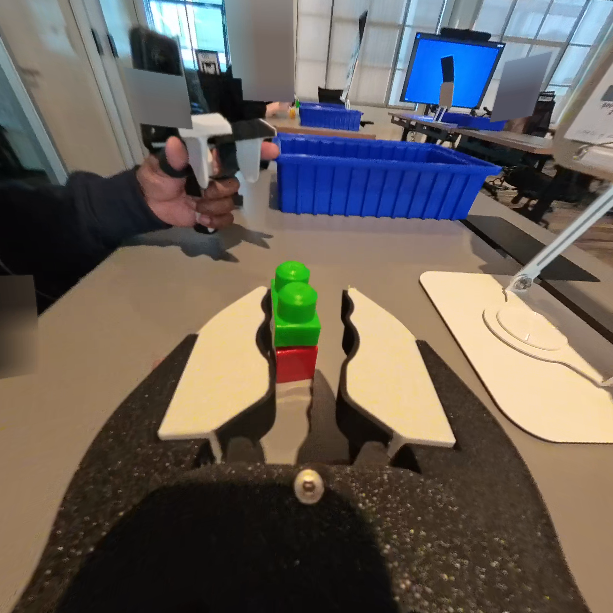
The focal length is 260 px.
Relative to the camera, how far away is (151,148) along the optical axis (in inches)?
12.02

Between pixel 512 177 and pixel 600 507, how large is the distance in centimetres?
275.0

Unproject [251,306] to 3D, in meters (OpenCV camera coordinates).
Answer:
(-0.024, 0.000, 0.110)

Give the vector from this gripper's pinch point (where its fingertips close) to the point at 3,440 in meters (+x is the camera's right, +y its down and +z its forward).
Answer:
(-0.192, 0.093, 0.018)

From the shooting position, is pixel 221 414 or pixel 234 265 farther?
pixel 234 265

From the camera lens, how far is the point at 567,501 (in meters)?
0.160

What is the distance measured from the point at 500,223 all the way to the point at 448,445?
640mm

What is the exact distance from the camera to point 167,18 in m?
4.318

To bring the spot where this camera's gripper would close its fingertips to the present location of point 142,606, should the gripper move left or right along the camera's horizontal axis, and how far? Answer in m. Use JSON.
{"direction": "left", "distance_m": 0.024}

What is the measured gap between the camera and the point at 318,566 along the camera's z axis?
1.60 inches

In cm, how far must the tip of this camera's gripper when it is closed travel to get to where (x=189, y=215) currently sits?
27.4

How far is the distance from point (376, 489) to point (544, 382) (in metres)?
0.264

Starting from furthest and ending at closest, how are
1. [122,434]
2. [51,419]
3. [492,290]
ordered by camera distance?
[492,290] → [51,419] → [122,434]

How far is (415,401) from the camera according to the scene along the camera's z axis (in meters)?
0.072

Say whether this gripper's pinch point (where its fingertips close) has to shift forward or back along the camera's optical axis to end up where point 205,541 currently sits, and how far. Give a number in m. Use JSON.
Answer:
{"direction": "back", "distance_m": 0.102}

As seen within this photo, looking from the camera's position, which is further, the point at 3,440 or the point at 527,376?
the point at 527,376

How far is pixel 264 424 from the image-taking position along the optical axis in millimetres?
74

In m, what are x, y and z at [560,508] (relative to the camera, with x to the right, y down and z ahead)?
(0.155, 0.124, 0.157)

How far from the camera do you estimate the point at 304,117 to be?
1.704 metres

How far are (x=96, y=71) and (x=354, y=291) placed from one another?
11.536ft

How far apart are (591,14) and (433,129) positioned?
495.3 cm

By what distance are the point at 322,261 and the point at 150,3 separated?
658.9cm

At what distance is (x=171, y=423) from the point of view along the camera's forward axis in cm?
6.4

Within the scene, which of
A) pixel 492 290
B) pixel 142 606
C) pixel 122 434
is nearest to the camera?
pixel 142 606

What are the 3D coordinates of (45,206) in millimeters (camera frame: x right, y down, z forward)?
(-332, -128, 327)

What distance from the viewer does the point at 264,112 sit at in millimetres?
1709

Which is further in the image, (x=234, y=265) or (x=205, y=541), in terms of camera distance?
(x=234, y=265)
